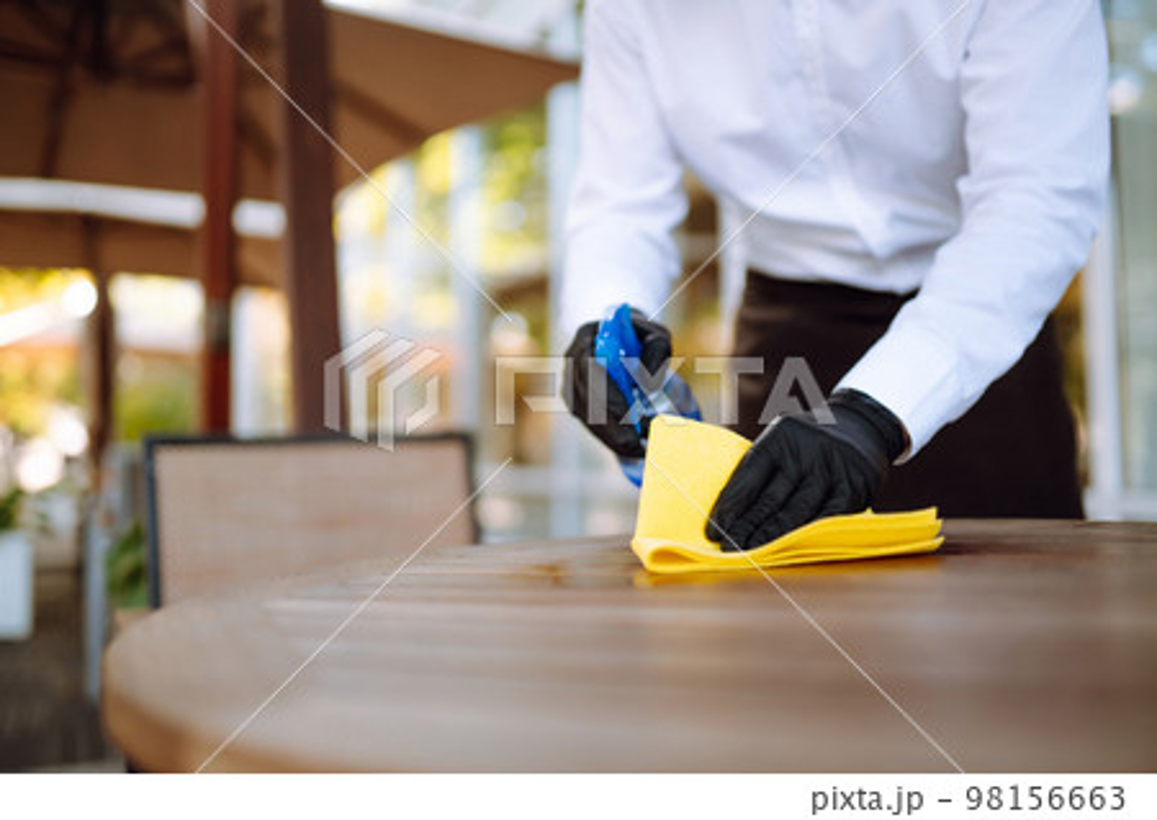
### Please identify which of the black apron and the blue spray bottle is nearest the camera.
The blue spray bottle.

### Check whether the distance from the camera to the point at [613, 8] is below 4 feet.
No.

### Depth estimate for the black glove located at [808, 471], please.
4.1 feet.

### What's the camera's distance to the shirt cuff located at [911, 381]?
4.5 feet.

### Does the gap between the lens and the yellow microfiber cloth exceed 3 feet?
Yes.

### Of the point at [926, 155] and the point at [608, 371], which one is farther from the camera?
The point at [926, 155].

